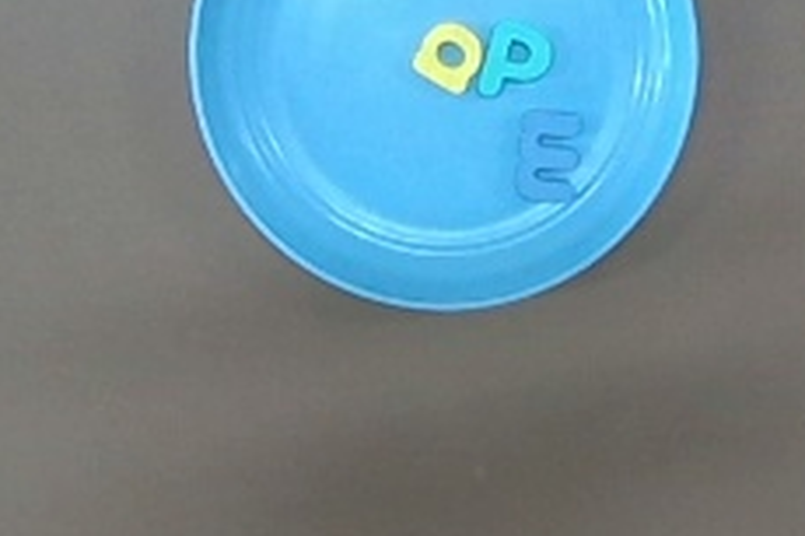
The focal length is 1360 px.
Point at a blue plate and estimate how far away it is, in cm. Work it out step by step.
Position in the image: (344, 155)
Edges: (190, 56), (698, 56)
Apparent size = 698 - 190 = 508 px
True size: about 19.7 cm
Depth = focal length * true size / apparent size = 1360 * 19.7 / 508 = 52.7 cm
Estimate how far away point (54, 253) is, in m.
0.567
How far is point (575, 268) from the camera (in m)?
0.545
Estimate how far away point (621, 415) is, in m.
0.586
